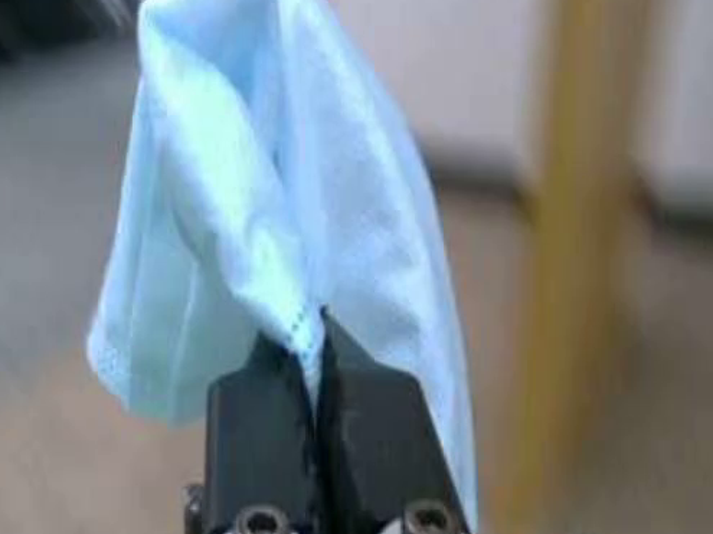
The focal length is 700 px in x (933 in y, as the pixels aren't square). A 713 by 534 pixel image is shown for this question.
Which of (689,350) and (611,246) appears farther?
(689,350)

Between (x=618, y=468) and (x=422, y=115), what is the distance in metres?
0.651

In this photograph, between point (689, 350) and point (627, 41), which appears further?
point (689, 350)

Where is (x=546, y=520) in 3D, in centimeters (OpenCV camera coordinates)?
(15.4, 15.9, 59.4)

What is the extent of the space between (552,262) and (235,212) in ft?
1.430

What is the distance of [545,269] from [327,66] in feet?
1.367

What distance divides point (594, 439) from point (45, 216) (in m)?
0.954

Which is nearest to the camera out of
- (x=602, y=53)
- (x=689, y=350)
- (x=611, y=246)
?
(x=602, y=53)

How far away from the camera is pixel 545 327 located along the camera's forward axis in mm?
545

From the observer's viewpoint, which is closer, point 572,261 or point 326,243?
point 326,243

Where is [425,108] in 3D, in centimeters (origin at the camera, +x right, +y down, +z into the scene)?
(10.7, -19.6, 121.3)

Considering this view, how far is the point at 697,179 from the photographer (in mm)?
1060

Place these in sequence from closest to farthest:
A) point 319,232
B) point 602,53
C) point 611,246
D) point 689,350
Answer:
1. point 319,232
2. point 602,53
3. point 611,246
4. point 689,350

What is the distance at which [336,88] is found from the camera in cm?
14.3

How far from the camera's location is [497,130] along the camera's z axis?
45.76 inches

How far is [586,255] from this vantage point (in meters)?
0.540

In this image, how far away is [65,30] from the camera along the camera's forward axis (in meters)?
2.033

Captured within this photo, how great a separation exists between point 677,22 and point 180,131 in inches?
41.01

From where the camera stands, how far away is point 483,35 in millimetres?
1142

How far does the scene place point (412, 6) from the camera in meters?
1.184

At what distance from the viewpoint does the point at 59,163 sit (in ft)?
4.702

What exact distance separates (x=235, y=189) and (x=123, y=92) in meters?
1.941

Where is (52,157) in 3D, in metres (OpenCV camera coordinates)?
(-0.676, -0.187, 1.470)
